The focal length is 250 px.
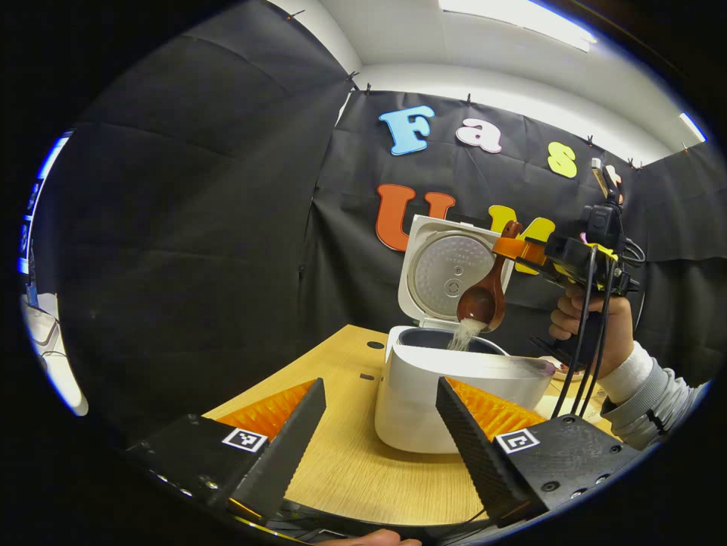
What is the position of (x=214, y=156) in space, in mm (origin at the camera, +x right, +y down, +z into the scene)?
(-441, -376, 524)

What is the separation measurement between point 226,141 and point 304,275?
2.121ft

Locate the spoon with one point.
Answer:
(485, 296)

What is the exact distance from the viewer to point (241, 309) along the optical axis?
729 millimetres

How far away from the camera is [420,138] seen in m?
0.897

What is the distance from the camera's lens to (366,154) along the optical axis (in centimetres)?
94.3

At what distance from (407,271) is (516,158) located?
35.12 inches

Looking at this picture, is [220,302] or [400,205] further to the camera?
[400,205]

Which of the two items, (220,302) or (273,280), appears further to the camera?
(273,280)

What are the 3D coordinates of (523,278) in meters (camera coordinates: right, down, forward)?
(0.656, 0.025, 0.841)

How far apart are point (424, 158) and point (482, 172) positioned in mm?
258

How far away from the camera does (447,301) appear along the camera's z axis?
0.463 meters

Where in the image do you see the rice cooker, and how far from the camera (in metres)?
(413,396), 0.204 metres

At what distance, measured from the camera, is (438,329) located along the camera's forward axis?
0.457m

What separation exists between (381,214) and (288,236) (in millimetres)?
377

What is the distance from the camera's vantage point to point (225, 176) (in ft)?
1.900

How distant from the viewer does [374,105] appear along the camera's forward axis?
931mm

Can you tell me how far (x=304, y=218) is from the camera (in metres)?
0.910

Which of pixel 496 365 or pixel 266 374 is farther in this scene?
pixel 266 374
